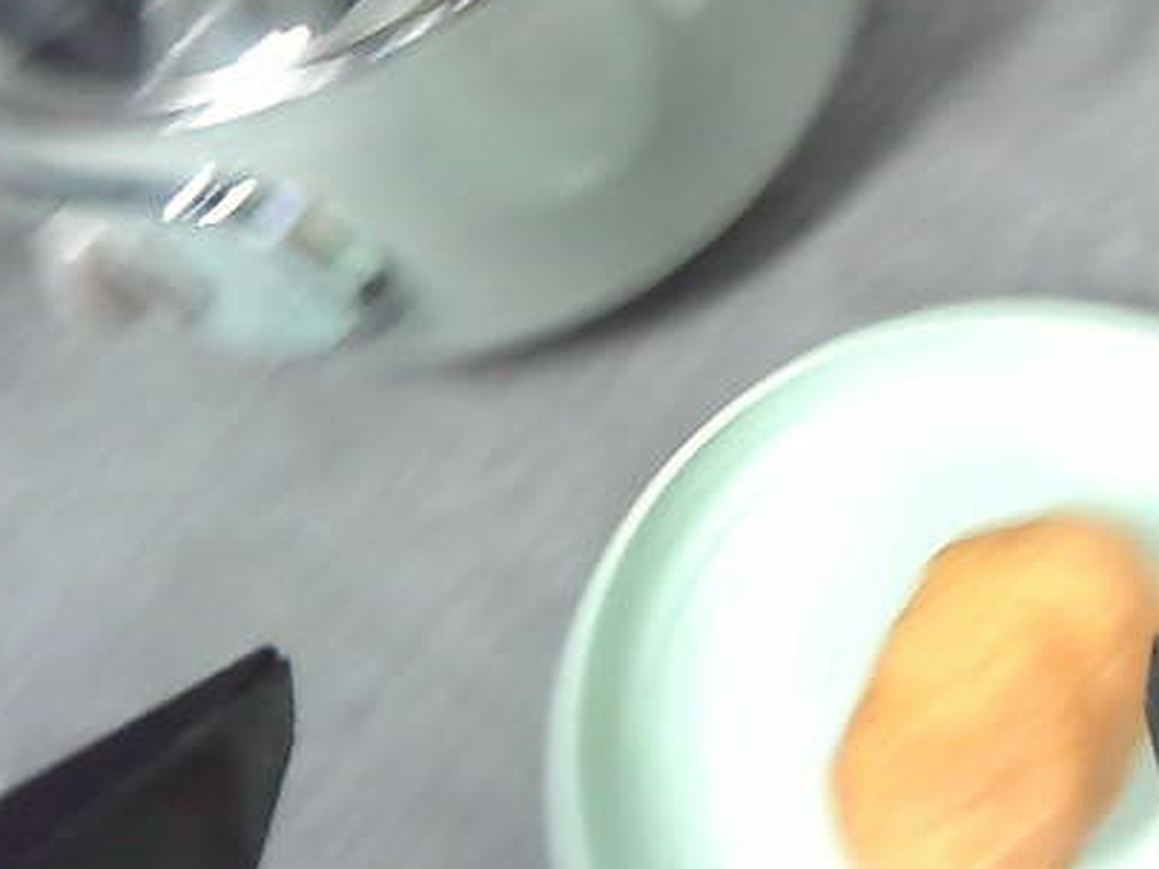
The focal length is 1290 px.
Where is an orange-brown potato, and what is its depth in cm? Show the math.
Pixel: (994, 729)
Opposite edges: (879, 657), (1125, 768)
Size in pixels = √((1125 - 879)² + (768 - 657)²) = 270 px
Actual size ≈ 5.0 cm
Distance from the camera = focal length × actual size / size in pixels = 1290 × 5.0 / 270 = 23.9 cm
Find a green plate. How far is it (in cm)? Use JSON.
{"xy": [758, 572], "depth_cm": 32.2}
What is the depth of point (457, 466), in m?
0.367
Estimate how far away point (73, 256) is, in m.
0.302
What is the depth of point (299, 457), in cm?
38.3
